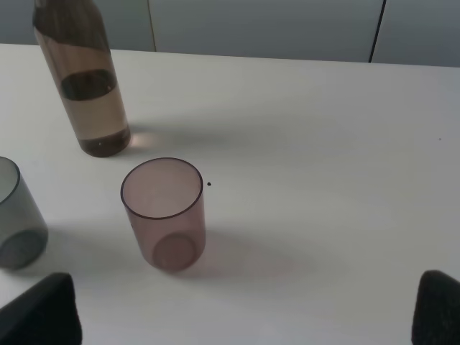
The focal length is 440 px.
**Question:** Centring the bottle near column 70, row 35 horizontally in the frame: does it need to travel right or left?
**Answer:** Right

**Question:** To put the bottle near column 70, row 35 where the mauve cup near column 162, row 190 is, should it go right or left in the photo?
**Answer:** Right

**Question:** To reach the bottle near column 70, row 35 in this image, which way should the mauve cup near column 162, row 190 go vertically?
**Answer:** Up

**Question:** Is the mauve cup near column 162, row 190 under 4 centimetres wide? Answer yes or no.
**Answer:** No

